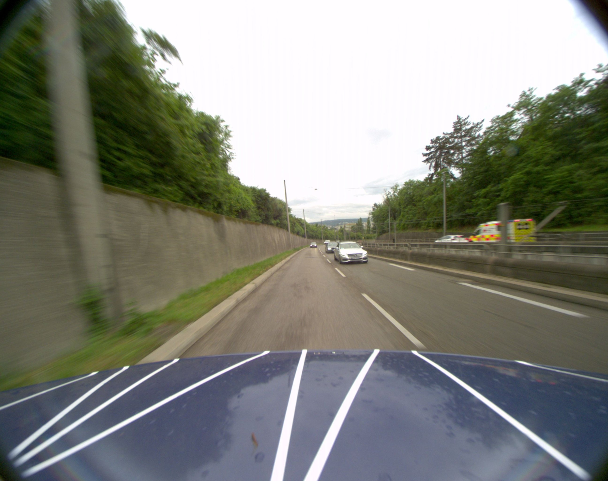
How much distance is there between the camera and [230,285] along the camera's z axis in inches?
288

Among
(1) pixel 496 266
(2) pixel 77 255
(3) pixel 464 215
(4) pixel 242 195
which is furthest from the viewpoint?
(3) pixel 464 215

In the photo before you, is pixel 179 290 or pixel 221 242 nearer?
pixel 179 290

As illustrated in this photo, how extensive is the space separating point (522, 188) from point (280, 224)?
30497 millimetres

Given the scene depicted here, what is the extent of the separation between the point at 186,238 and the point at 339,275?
6296 millimetres

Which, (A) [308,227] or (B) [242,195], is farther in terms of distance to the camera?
(A) [308,227]

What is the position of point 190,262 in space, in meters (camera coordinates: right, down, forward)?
(-3.35, 0.57, 6.23)

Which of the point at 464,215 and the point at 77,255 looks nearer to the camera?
the point at 77,255

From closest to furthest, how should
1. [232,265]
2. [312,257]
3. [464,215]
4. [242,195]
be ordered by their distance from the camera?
[232,265] < [242,195] < [312,257] < [464,215]

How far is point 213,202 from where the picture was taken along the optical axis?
12644 mm

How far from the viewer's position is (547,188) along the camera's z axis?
70.0 ft

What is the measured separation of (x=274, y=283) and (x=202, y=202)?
5.72 m

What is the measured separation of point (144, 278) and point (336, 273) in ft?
24.7

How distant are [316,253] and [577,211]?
81.7ft

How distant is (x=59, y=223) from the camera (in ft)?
10.7

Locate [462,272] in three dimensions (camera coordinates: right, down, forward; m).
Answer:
(6.06, 1.14, 8.21)

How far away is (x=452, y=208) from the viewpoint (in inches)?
1460

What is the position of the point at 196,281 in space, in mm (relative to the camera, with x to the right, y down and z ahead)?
(-3239, 1161, 6379)

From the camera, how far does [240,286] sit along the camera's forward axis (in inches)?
274

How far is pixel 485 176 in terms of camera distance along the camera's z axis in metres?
30.1

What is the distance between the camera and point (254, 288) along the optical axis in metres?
7.21

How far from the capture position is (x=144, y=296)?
4389mm

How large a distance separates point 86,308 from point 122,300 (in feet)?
2.63
